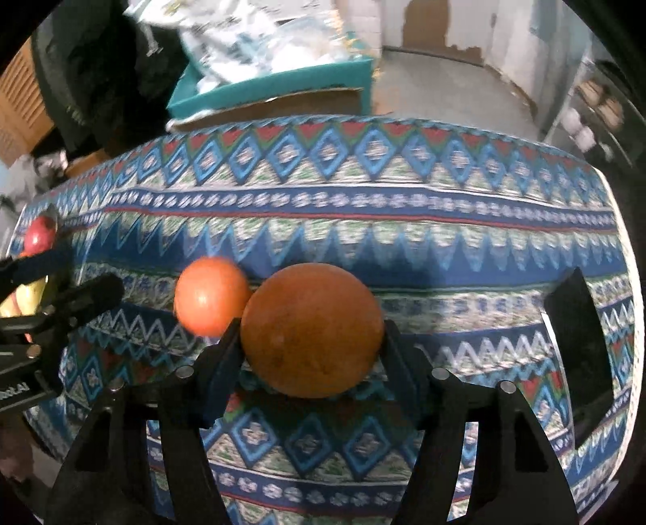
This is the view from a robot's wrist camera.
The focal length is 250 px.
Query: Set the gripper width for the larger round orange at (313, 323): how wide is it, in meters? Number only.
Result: 0.057
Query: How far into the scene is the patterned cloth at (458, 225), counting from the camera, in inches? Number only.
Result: 6.3
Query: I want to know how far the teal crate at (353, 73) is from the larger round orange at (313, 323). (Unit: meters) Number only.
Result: 0.387
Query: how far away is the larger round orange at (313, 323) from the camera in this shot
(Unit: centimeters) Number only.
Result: 8.4
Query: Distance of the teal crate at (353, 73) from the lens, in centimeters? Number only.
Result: 30.3
